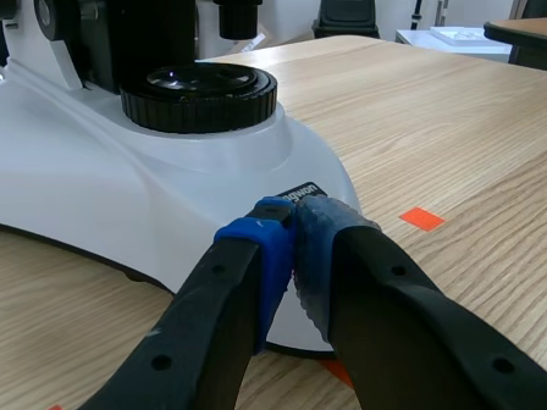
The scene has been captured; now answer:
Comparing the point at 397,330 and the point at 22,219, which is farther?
the point at 22,219

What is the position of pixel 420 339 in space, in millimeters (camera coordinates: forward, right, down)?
(77, 23, 22)

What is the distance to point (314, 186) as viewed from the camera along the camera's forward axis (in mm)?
183

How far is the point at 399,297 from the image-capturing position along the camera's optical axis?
0.272ft

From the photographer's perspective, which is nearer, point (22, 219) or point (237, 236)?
point (237, 236)

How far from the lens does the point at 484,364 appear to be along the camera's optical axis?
0.219ft

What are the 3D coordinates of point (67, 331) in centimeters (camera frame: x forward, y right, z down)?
(18.9, -8.4, 5.1)

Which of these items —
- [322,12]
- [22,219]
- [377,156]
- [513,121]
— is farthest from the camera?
[322,12]

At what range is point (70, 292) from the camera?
211 millimetres

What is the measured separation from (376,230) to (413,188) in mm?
216

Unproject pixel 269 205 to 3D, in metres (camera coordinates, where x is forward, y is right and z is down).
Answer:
(0.124, -0.001, 0.000)

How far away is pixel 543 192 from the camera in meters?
0.312

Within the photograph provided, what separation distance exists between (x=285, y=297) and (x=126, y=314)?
7.9 cm

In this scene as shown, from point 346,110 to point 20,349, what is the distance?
0.341 metres

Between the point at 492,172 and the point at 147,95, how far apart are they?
0.251 m

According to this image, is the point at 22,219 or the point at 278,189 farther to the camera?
the point at 22,219

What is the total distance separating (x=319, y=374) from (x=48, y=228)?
0.453 ft

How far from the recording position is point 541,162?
352mm

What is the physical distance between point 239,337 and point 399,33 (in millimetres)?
2223

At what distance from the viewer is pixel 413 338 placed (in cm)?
7.9

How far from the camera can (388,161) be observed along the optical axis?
1.136 ft

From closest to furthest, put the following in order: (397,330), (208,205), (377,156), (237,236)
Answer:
(397,330)
(237,236)
(208,205)
(377,156)

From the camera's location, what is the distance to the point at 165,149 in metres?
0.177
